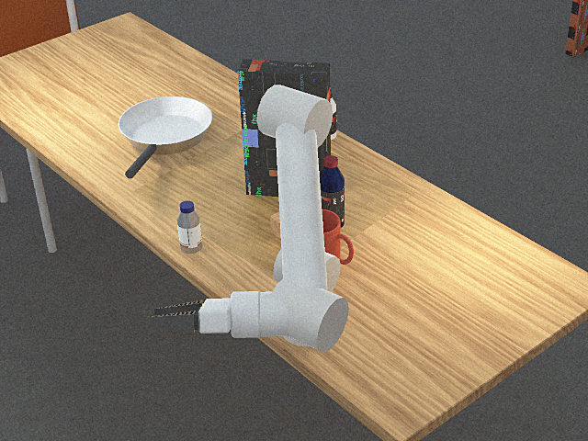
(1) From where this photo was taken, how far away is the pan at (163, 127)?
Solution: roughly 2.65 meters
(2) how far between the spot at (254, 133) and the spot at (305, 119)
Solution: roughly 0.65 meters
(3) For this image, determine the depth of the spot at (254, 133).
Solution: roughly 2.29 meters
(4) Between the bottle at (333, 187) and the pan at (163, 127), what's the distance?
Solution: roughly 0.64 meters
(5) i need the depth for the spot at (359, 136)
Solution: roughly 3.95 meters
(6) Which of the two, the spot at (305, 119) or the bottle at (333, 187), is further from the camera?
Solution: the bottle at (333, 187)
